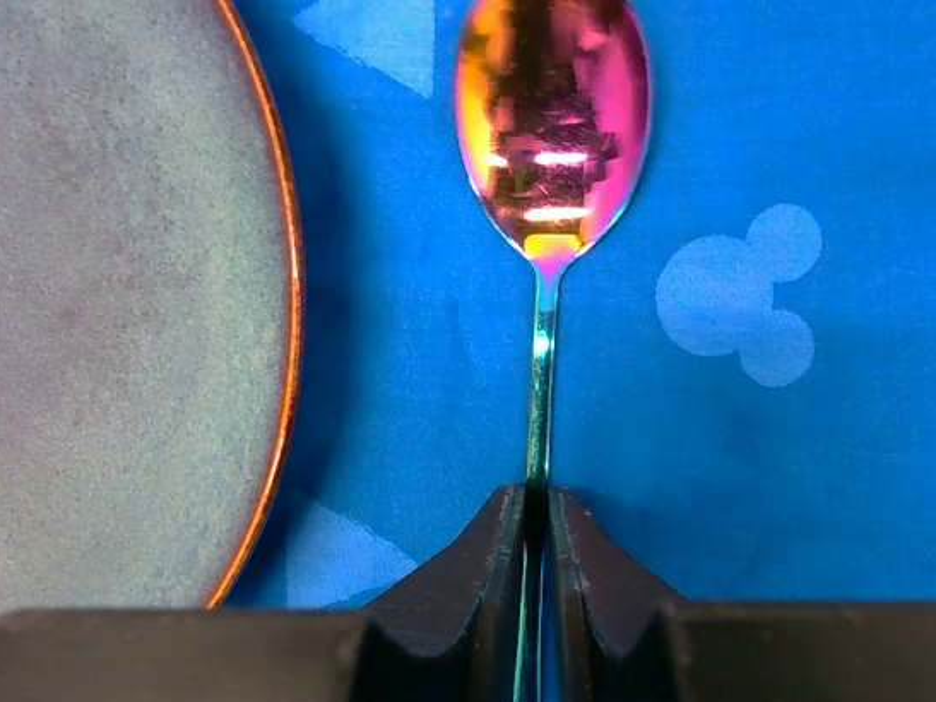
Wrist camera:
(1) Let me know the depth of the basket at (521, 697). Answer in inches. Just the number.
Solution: not visible
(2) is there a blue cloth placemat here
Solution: yes
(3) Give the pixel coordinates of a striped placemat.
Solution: not in view
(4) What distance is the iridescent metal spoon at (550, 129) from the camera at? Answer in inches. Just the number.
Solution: 5.0
